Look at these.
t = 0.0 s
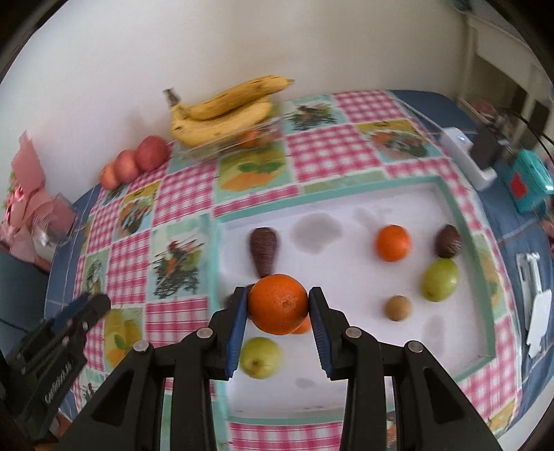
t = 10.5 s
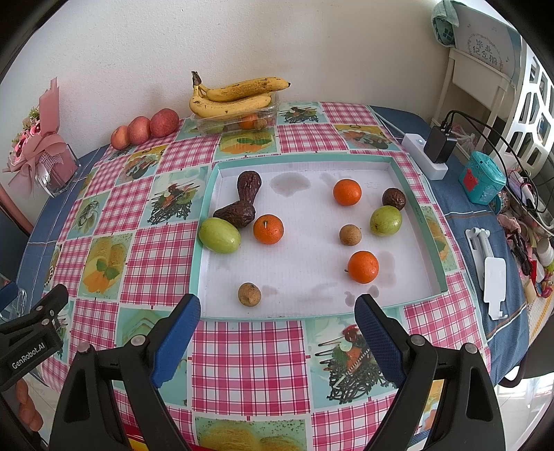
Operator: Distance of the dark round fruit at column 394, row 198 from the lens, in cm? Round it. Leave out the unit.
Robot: 25
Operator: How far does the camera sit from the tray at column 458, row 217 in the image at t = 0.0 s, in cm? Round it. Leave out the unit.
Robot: 18
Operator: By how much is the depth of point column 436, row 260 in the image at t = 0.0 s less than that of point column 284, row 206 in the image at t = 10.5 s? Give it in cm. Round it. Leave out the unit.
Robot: 10
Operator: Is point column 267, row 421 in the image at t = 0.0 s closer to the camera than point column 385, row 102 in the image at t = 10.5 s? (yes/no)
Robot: yes
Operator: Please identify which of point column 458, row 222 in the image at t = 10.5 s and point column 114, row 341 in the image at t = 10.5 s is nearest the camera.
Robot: point column 114, row 341 in the image at t = 10.5 s
